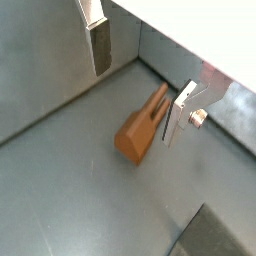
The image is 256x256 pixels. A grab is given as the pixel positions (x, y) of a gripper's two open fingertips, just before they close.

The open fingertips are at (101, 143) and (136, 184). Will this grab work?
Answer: No

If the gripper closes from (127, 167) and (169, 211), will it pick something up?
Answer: No

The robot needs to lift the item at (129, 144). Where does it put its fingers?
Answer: [[129, 113], [156, 127]]

